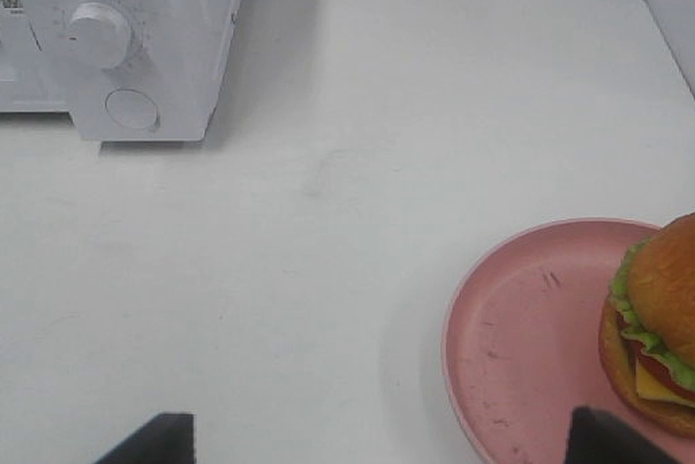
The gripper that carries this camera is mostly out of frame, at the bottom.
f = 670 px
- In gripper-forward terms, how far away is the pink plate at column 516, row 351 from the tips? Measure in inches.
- Approx. 10.3 inches.
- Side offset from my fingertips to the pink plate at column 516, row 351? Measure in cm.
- Probably 8.8 centimeters right.
